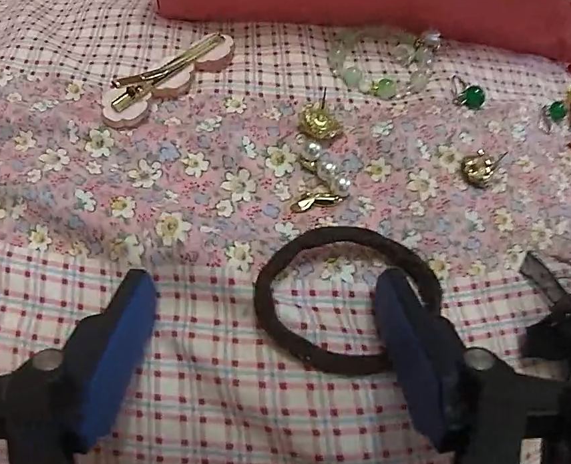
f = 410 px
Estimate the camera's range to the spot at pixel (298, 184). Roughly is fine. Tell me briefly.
Somewhere near 142 mm.

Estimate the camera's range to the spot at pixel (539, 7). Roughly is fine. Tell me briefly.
Somewhere near 156 mm.

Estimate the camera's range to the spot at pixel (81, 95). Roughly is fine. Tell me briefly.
Somewhere near 143 mm.

